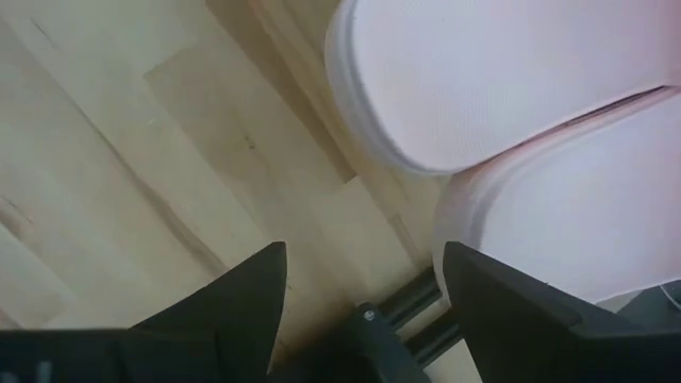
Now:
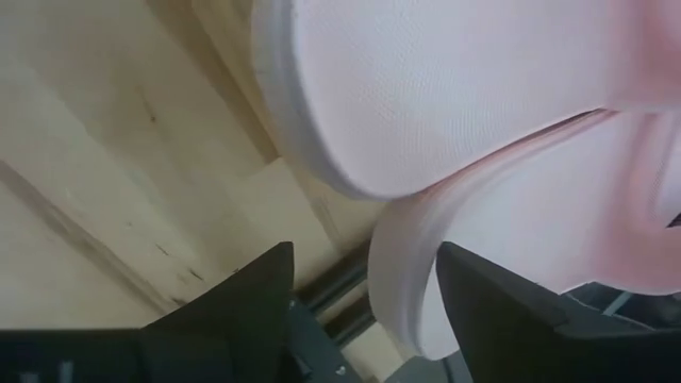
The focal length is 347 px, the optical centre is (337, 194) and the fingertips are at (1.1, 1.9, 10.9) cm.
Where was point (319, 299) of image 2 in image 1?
[398, 313]
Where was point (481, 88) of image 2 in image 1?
[524, 78]
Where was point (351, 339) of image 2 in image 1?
[435, 357]
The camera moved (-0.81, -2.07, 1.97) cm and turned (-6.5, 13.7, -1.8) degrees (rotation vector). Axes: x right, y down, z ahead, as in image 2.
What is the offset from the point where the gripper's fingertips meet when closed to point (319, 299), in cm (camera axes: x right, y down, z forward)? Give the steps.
In image 1: (398, 313)
Lens distortion: small
Corrected for the turn = (398, 313) rotated by (6.5, -13.7, 1.8) degrees = (311, 270)
Disparity in y = 270 − 299 = -29 px
Pixels from centre = 270 − 194 = 76 px
Depth = (focal length × move down − pixels from centre × move ahead) ÷ disparity = (347 × (-2.07) − 76 × 1.97) ÷ (-29) = (-718.29 − 149.72) ÷ (-29) = -868.01 ÷ (-29) = 29.9 cm
Right of the camera = (x − centre x) × depth ÷ focal length = (319 − 337) × 29.9 ÷ 347 = -1.6 cm
Down from the camera = (y − centre y) × depth ÷ focal length = (299 − 194) × 29.9 ÷ 347 = 9.0 cm
Offset = (right, down, depth) − fingertips = (-1.6, 9.0, 29.9) − (1.1, 1.9, 10.9) = (-2.7, 7.1, 19.0) cm
Between the fingers? no
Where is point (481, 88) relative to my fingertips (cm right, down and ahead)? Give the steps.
In image 1: (524, 78)
Lens distortion: small
Corrected for the turn = (524, 78) rotated by (6.5, -13.7, 1.8) degrees = (437, 50)
Disparity in x = 437 − 481 = -44 px
Pixels from centre = 437 − 337 = 100 px
Depth = (focal length × move right − pixels from centre × move ahead) ÷ disparity = (347 × (-0.81) − 100 × 1.97) ÷ (-44) = (-281.07 − 197) ÷ (-44) = -478.07 ÷ (-44) = 10.9 cm
Right of the camera = (x − centre x) × depth ÷ focal length = (481 − 337) × 10.9 ÷ 347 = 4.5 cm
Down from the camera = (y − centre y) × depth ÷ focal length = (88 − 194) × 10.9 ÷ 347 = -3.3 cm
Offset = (right, down, depth) − fingertips = (4.5, -3.3, 10.9) − (1.1, 1.9, 10.9) = (3.4, -5.2, 0.0) cm
Between the fingers? no
